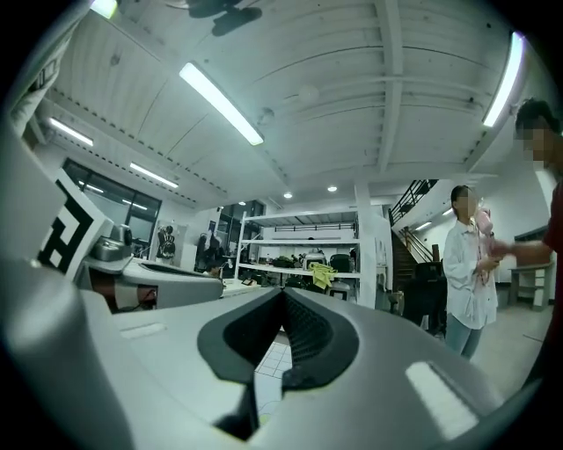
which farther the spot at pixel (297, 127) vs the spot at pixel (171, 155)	spot at pixel (171, 155)
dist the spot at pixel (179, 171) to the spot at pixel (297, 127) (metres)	2.65
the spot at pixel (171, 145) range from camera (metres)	1.76
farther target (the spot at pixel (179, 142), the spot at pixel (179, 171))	spot at pixel (179, 171)
